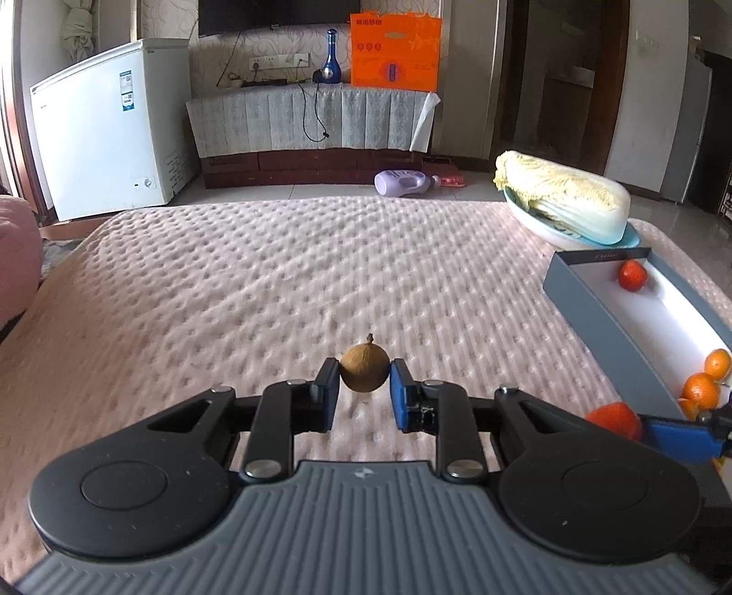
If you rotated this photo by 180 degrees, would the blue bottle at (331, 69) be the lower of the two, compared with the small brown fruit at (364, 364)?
yes
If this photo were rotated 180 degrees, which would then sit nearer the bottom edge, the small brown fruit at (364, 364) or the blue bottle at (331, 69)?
the blue bottle
